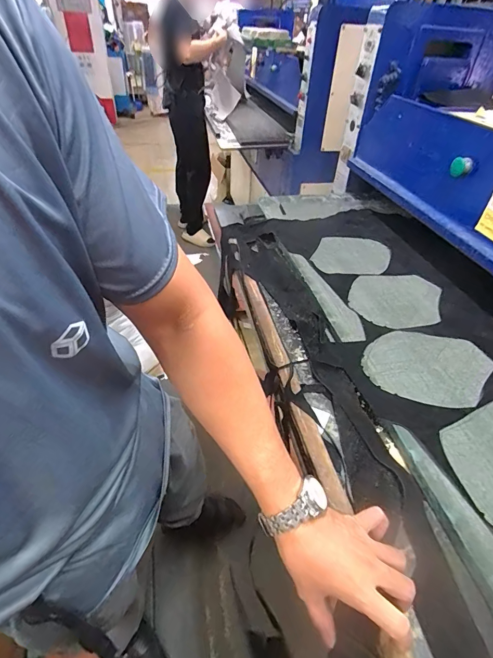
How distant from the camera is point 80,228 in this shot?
0.767ft

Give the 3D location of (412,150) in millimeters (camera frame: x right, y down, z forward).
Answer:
(424, -456, 923)

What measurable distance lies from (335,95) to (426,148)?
94.1 centimetres

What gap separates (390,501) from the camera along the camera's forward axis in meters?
0.478

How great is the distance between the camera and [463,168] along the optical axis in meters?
0.791

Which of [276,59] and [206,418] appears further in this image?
[276,59]

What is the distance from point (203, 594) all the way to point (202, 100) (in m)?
2.713

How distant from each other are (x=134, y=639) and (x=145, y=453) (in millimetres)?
875

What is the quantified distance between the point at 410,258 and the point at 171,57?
218.3 cm

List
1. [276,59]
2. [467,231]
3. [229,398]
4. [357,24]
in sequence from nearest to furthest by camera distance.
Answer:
[229,398] → [467,231] → [357,24] → [276,59]

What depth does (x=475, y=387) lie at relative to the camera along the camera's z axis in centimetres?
61.5

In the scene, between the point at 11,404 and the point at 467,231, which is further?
the point at 467,231

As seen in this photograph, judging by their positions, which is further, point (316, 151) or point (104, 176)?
point (316, 151)

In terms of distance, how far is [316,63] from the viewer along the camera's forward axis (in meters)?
1.709

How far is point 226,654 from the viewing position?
1.008 metres

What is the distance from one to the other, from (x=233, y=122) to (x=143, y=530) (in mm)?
2171

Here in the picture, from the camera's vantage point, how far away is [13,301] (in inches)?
7.71

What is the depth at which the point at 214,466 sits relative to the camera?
1355mm

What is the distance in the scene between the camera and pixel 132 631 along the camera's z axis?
1.002 meters

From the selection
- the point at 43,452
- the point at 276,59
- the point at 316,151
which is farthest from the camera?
the point at 276,59

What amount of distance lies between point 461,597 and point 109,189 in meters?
0.547

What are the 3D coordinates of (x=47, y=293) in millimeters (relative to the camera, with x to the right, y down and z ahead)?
(-118, -21, 213)

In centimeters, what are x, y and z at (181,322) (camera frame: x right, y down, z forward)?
(-6.1, -0.6, 34.1)
